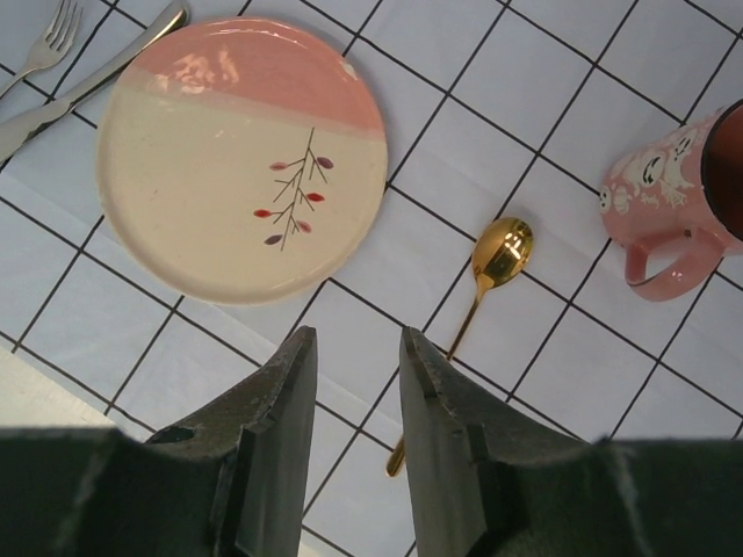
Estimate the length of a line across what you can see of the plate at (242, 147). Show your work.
True size ≈ 20.8 cm
Opposite edges: (96, 161), (386, 161)
Size in the image = 386 - 96 = 290 px
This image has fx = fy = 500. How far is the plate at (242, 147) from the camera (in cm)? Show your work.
Depth = focal length * true size / size in the image = 500 * 20.8 / 290 = 35.9 cm
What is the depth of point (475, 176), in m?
0.377
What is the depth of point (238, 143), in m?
0.366
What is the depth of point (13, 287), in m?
0.366
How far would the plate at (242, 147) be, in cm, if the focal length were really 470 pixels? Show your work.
Depth = focal length * true size / size in the image = 470 * 20.8 / 290 = 33.7 cm
